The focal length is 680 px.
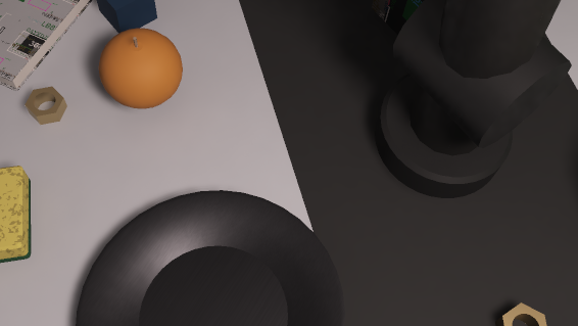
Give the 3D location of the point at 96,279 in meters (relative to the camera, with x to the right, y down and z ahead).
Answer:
(-0.134, 0.081, 0.487)

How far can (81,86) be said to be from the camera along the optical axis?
0.58 m

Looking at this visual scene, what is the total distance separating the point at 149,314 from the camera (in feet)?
1.61

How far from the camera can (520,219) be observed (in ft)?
1.79

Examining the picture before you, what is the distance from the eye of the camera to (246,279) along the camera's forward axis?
1.657 ft

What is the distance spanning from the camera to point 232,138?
0.56m

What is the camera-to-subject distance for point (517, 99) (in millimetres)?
420

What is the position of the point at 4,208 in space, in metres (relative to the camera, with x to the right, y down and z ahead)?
(-0.201, 0.032, 0.496)

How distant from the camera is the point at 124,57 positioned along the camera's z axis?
522mm

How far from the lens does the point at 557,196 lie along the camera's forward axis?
21.88 inches

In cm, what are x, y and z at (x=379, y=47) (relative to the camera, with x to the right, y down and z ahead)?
(8.3, -10.6, 61.4)

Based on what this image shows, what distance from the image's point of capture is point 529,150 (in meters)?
0.57
